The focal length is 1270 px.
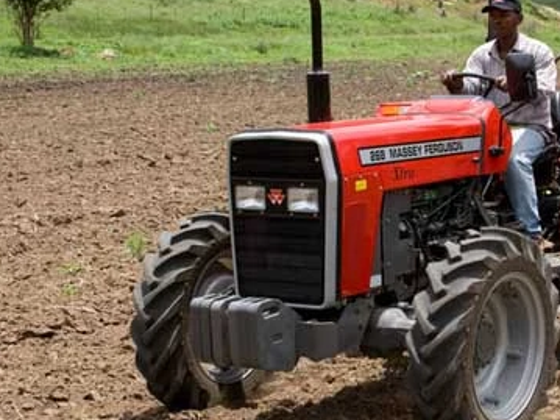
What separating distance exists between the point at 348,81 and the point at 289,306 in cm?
1937

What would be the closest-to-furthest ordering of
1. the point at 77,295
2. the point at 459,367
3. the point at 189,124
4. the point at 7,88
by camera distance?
1. the point at 459,367
2. the point at 77,295
3. the point at 189,124
4. the point at 7,88

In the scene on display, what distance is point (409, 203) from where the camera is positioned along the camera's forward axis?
559 centimetres

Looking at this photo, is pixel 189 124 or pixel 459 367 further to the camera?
pixel 189 124

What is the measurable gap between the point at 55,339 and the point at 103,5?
31.6 metres

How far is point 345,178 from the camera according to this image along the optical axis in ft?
17.0

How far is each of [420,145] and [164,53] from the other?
24650 millimetres

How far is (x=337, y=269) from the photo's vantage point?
5250mm

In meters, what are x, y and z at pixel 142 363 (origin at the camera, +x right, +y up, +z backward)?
(-0.61, -0.68, -5.77)

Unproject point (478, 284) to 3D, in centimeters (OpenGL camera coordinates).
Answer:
(78, -30, -497)

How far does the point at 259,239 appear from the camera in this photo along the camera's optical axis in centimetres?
540

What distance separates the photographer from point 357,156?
5244 mm

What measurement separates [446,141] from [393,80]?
753 inches

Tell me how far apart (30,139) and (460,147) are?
391 inches

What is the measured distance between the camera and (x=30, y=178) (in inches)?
482

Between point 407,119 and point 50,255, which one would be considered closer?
point 407,119

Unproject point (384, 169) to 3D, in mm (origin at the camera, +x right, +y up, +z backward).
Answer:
(443, 172, -5355)

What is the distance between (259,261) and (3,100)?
1442 centimetres

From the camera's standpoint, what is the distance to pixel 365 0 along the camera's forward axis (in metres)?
48.3

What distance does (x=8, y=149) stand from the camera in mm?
14134

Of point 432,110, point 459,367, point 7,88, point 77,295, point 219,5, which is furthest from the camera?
point 219,5

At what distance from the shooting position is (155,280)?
567cm

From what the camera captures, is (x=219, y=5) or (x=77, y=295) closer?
(x=77, y=295)
